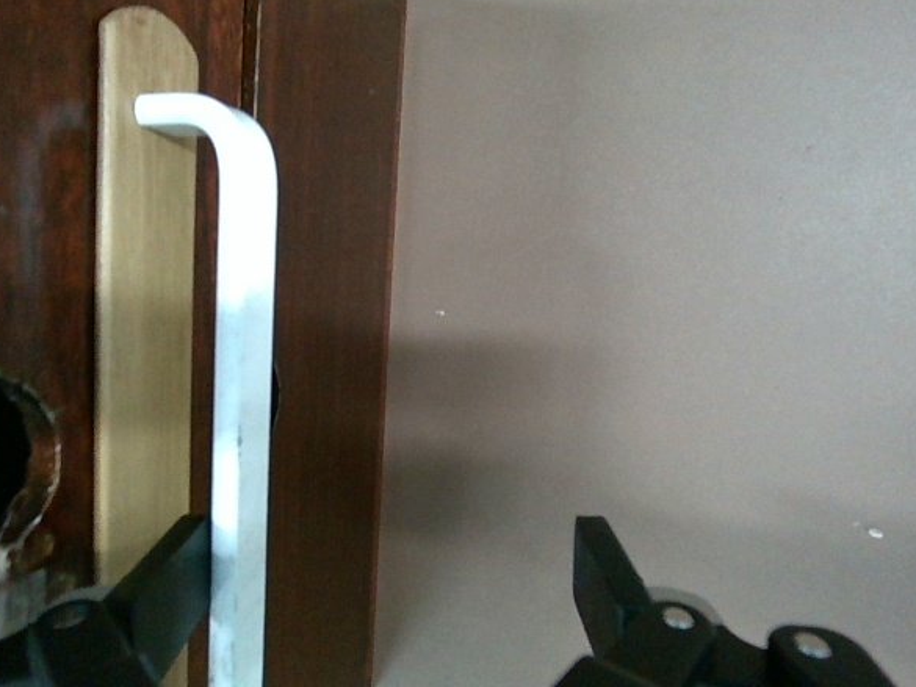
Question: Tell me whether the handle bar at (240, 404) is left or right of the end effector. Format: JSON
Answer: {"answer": "left"}

